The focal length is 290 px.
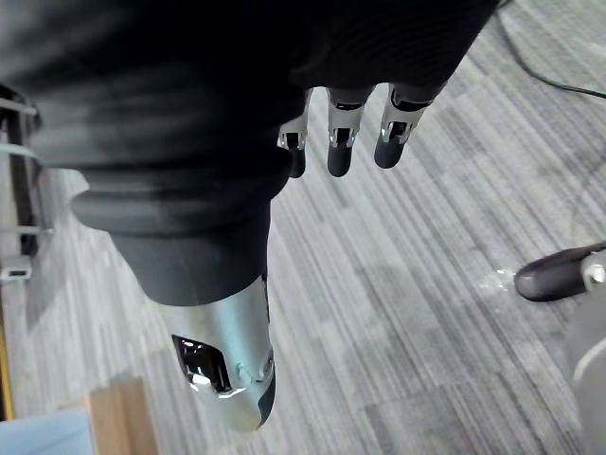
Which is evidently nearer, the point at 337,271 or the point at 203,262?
the point at 203,262

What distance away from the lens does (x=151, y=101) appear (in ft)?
0.137

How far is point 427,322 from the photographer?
559mm

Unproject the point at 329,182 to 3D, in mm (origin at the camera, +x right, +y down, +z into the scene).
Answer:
(84, -139, 712)

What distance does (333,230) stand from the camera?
0.696 metres

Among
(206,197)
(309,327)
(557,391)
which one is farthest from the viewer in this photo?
(309,327)

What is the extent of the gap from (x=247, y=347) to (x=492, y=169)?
62.0 centimetres

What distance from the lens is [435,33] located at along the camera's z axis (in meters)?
0.064

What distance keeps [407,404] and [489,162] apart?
49.1 cm

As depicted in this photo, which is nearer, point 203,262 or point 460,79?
point 203,262

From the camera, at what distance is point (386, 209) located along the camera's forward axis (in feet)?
2.055

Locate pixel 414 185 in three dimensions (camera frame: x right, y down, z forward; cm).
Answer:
(24.7, -11.1, 60.0)

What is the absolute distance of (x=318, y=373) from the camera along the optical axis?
693 millimetres

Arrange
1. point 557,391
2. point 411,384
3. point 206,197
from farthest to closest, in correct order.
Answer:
point 411,384 > point 557,391 > point 206,197

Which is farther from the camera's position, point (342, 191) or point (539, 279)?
point (342, 191)

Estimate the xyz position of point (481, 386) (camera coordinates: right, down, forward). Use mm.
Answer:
(324, 259, 500)

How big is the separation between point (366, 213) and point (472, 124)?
0.862 feet

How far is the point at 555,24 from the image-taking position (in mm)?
499

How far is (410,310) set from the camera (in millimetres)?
579

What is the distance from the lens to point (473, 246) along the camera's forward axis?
0.532m

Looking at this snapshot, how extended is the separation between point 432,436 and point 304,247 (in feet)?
1.534

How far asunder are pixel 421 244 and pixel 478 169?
173mm

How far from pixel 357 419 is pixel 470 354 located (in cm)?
28.2
